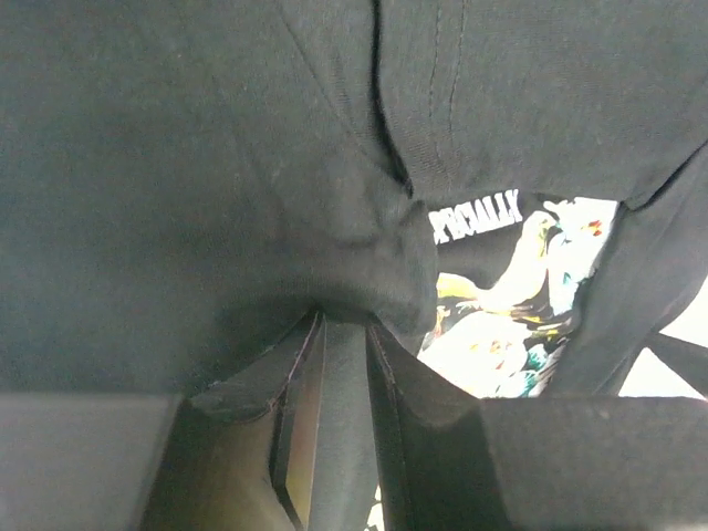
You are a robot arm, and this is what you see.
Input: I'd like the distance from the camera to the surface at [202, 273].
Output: It's roughly 12.1 cm from the lens.
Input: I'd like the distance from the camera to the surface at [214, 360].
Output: It's roughly 13.7 cm from the lens.
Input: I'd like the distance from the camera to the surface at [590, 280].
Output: It's roughly 19.4 cm from the lens.
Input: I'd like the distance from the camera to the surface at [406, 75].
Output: It's roughly 11.5 cm from the lens.
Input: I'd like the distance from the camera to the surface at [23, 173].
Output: It's roughly 9.4 cm from the lens.
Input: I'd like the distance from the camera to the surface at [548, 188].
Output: It's roughly 15.4 cm from the lens.
